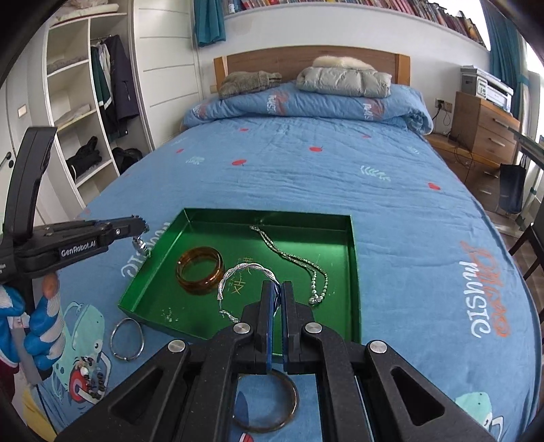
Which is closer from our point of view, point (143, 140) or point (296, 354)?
point (296, 354)

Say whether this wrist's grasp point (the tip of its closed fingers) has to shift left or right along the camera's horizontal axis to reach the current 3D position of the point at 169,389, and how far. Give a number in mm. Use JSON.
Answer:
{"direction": "left", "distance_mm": 34}

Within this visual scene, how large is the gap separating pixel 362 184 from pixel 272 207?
230 millimetres

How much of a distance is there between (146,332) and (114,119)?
1456 millimetres

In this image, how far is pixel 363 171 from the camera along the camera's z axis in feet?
1.696

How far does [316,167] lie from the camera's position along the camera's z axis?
540mm

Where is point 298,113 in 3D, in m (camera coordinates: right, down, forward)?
(0.118, -0.668, 1.039)

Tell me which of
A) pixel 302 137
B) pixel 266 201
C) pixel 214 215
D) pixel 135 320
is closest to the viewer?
pixel 135 320

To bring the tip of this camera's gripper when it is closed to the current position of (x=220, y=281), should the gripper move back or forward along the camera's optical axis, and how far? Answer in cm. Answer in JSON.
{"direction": "forward", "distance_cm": 12.9}

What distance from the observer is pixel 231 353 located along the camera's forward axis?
64mm

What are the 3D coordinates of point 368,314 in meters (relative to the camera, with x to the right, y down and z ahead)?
(0.112, 0.101, 0.226)

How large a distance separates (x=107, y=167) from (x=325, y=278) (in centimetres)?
152.2

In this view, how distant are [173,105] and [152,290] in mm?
1665

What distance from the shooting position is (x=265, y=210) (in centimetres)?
33.9

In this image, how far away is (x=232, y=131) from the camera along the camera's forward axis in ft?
2.992

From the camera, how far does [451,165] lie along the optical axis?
3.321ft

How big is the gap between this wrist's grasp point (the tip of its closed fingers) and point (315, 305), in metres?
0.131

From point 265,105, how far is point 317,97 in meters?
0.302

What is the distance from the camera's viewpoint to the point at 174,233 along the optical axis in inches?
13.49

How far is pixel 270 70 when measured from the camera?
4.230ft

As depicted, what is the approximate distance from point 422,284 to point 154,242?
0.461 m

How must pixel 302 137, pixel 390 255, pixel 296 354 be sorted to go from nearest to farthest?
pixel 296 354
pixel 390 255
pixel 302 137

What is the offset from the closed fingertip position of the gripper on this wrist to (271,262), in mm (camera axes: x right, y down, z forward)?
(-8, 7, 168)

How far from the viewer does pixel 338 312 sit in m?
0.230

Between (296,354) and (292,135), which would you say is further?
(292,135)

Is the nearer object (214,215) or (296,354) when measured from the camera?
(296,354)

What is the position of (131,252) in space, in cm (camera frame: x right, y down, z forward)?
(-28.3, 3.9, 33.5)
